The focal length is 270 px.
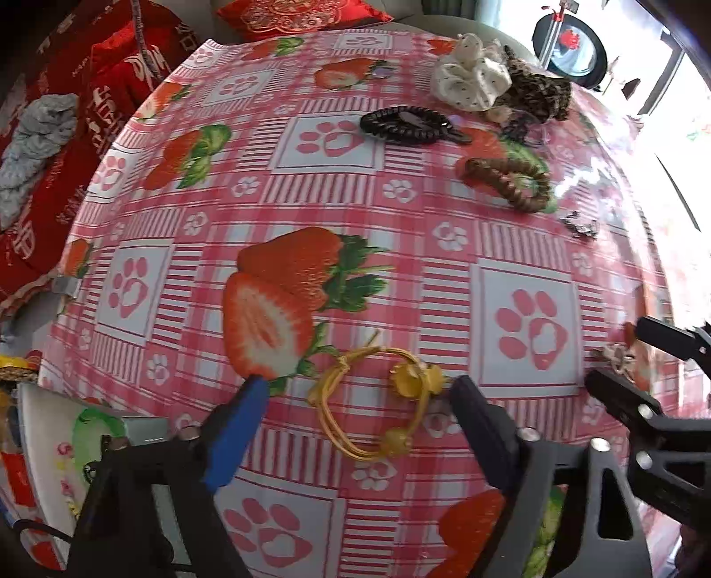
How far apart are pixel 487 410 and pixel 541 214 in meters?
0.140

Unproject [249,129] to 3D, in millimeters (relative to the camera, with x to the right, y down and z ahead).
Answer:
(-90, -143, 178)

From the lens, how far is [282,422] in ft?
0.380

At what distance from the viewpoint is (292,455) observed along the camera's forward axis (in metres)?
0.111

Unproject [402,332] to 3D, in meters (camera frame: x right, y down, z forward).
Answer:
(0.021, 0.013, 0.127)

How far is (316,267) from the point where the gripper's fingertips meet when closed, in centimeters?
5.8

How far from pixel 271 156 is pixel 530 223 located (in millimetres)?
179

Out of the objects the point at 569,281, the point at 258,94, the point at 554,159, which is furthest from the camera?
the point at 258,94

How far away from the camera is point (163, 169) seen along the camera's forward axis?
6.84 inches

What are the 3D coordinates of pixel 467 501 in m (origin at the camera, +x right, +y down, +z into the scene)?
(0.053, 0.096, 0.101)

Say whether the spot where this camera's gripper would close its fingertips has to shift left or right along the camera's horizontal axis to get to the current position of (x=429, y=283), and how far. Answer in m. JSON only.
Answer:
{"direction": "right", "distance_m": 0.036}

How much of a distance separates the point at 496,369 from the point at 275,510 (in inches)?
5.10

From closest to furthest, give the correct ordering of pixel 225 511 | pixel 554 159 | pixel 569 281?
1. pixel 225 511
2. pixel 569 281
3. pixel 554 159

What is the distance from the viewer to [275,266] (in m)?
0.139

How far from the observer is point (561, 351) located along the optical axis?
0.120 metres

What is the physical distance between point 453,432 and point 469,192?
5.36 inches

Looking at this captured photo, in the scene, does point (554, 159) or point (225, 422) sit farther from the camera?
point (554, 159)

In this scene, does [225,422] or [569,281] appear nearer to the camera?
[225,422]

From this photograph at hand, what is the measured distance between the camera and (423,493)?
0.340 ft

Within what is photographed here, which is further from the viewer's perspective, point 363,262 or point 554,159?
point 554,159

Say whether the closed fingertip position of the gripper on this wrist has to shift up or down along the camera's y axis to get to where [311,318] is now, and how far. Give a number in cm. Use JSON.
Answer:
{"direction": "up", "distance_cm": 2.8}

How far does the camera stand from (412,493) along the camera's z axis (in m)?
0.104

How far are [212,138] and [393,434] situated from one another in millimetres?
253

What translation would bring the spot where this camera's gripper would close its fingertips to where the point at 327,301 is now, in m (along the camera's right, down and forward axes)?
(-0.015, -0.036, 0.002)

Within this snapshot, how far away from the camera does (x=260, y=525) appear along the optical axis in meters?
0.099

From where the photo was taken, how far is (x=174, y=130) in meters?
0.193

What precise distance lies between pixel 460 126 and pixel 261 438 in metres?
0.245
